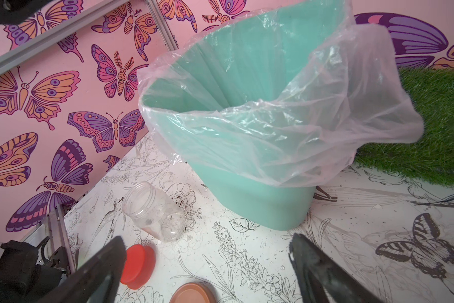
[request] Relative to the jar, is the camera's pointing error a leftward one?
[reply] No.
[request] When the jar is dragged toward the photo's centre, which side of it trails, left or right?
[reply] Left.
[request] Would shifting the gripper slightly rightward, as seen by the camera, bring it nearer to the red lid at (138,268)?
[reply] No.
